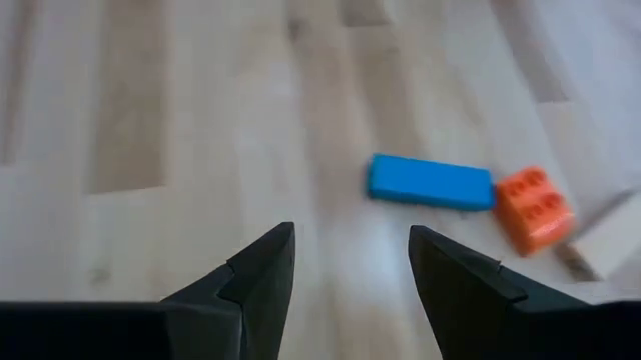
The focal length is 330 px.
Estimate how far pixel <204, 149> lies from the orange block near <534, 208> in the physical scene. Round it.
8 inches
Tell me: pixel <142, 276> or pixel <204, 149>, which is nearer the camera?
pixel <142, 276>
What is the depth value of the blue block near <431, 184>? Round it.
8 inches
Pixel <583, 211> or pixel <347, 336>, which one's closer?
pixel <347, 336>
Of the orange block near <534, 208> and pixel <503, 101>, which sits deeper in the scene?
pixel <503, 101>
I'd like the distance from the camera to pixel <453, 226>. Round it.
8 inches
